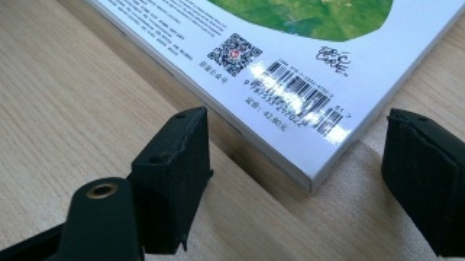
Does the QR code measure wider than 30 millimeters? Nope
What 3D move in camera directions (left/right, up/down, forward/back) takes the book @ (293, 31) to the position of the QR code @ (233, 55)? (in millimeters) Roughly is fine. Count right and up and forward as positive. -19, -9, -3
